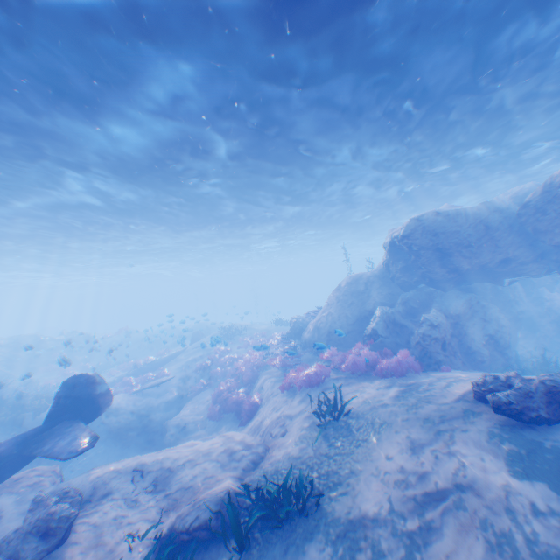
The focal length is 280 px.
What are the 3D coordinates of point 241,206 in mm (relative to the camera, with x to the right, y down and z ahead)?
(-3070, -5761, 22078)

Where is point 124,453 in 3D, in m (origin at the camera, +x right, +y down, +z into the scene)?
(-9.49, 10.61, 17.11)

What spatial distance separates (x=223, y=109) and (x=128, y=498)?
1294 centimetres

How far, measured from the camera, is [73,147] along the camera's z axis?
11867 millimetres

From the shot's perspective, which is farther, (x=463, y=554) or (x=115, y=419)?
(x=115, y=419)

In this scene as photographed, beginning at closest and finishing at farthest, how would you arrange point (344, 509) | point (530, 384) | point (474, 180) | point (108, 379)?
1. point (344, 509)
2. point (530, 384)
3. point (474, 180)
4. point (108, 379)

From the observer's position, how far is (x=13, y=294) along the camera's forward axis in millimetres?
68875

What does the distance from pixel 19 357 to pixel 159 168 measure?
78.0 feet

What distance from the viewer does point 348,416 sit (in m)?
8.49

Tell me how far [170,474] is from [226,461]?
1.65 meters

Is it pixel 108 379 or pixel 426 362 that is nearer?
pixel 426 362

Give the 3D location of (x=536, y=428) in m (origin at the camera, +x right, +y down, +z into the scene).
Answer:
(5.61, 3.24, 6.12)

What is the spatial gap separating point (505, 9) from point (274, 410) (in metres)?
15.0

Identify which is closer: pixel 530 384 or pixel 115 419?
pixel 530 384

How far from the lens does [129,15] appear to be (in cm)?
681

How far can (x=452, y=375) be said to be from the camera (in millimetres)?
9656

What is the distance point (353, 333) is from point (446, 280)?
5431mm

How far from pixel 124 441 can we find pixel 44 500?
10726 millimetres

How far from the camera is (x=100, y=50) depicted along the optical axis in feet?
25.0

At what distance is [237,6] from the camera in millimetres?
6891

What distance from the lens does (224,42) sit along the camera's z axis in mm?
7812

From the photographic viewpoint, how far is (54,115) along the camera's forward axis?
991cm

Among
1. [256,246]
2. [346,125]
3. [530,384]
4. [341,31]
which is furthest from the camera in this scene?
[256,246]
